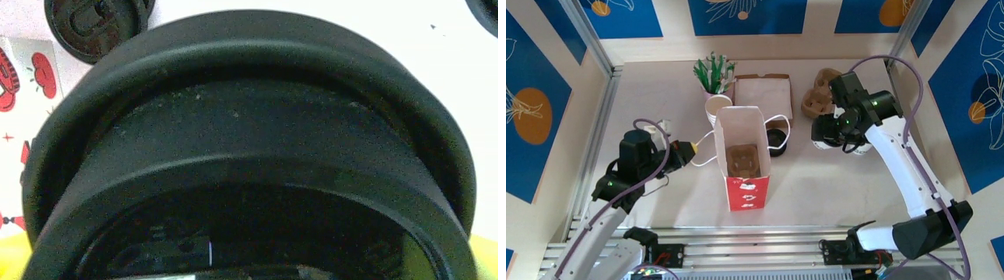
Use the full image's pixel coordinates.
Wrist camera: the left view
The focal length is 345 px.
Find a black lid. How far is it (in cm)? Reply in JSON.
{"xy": [246, 165], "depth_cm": 4.9}
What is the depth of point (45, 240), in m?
0.054
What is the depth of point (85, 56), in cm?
29.6
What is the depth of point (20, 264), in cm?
7.0
